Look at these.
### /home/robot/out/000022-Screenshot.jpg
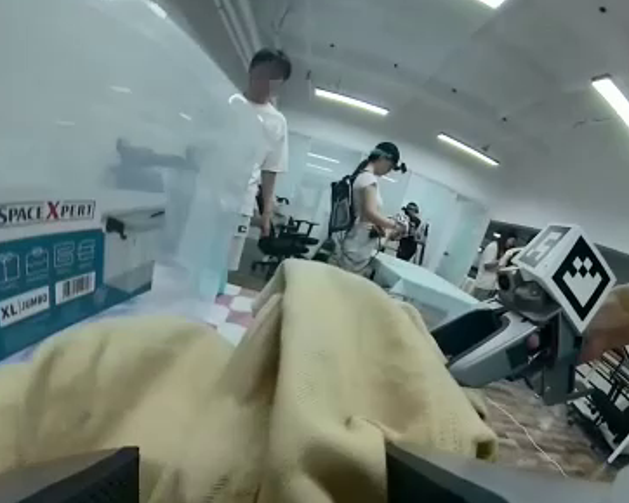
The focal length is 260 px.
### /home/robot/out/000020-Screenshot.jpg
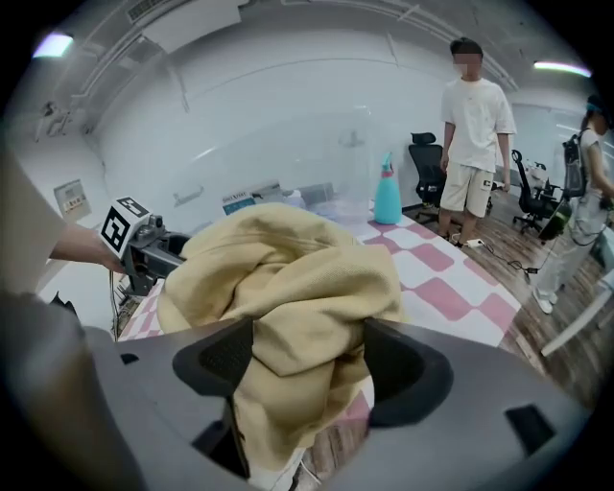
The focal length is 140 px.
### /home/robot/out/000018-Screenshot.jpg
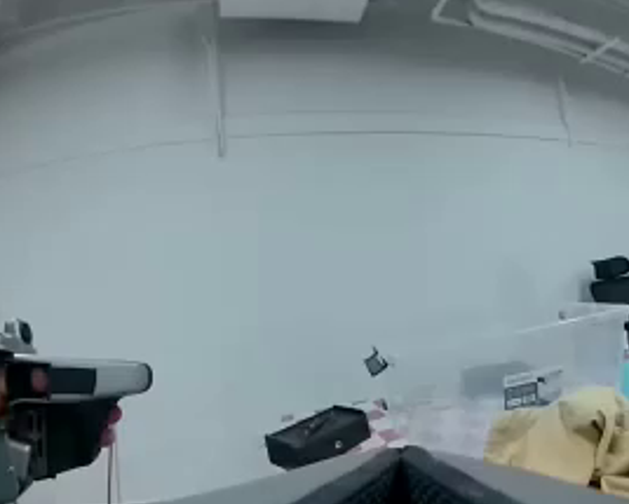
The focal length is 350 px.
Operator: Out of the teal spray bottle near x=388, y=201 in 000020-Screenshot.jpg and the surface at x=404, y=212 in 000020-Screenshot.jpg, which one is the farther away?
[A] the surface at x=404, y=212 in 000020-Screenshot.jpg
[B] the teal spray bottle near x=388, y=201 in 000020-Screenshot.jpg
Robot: [A]
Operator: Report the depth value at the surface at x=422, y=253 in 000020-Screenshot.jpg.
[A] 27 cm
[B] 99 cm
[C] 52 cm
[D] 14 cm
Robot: [A]
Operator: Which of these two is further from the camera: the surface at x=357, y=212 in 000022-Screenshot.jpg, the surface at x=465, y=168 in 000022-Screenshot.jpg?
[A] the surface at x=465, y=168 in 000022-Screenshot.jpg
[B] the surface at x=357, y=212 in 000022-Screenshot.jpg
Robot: [A]
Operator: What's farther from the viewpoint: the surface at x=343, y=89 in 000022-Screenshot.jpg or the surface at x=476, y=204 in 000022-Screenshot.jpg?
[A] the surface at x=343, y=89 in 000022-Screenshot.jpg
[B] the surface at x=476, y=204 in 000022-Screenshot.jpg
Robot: [B]
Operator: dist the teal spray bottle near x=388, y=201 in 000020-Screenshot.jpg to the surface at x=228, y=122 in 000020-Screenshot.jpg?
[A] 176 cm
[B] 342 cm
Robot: [A]
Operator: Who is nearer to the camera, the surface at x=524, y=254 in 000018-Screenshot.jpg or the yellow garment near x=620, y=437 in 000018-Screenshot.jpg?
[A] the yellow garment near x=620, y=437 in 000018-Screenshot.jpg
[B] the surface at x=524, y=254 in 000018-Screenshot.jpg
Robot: [A]
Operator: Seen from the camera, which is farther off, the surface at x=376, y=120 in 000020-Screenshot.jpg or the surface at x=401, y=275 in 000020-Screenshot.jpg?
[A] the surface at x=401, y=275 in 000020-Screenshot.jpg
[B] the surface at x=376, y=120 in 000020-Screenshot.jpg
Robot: [B]
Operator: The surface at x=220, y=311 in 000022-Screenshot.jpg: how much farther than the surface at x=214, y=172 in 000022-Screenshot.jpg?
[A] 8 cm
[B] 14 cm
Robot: [B]
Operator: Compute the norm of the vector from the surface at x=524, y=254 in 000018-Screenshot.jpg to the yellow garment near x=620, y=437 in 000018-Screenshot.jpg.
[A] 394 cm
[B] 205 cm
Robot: [B]
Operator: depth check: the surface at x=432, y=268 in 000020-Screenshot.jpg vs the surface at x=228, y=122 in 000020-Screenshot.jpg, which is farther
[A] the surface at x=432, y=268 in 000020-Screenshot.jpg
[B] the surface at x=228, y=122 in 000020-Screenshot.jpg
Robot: [B]
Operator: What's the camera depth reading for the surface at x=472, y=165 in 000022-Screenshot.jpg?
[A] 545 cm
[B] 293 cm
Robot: [A]
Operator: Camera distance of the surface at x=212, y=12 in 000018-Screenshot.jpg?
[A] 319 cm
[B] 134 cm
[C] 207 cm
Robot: [C]
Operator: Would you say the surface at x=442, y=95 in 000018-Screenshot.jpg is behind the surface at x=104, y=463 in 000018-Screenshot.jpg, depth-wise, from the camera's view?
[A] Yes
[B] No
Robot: [A]
